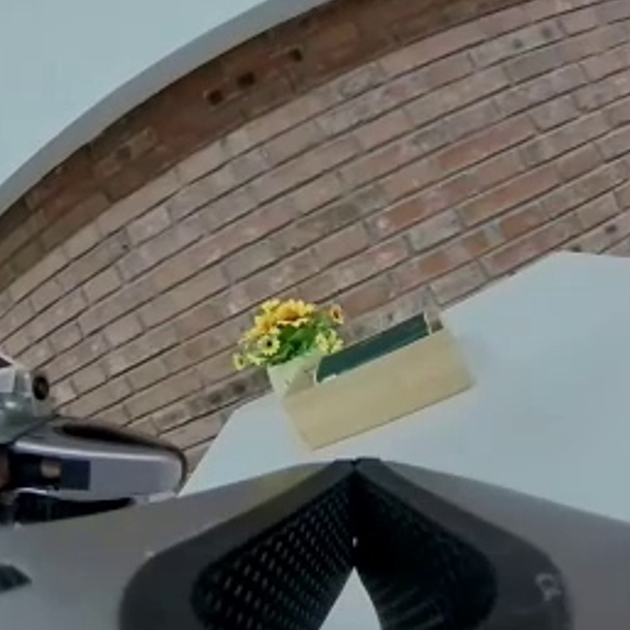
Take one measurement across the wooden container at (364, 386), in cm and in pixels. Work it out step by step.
Real size: about 22.2 cm
Opposite edges: (290, 416), (458, 346)
Apparent size = sqrt((458 - 290)^2 + (416 - 346)^2) = 182 px
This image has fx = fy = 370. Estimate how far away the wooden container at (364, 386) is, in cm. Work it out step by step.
Depth = focal length * real size / apparent size = 370 * 22.2 / 182 = 45.1 cm
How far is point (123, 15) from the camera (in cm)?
55.4
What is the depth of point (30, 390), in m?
0.203
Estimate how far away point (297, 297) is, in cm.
77.0
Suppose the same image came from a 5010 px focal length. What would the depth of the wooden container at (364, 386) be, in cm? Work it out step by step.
Depth = focal length * real size / apparent size = 5010 * 22.2 / 182 = 611.1 cm
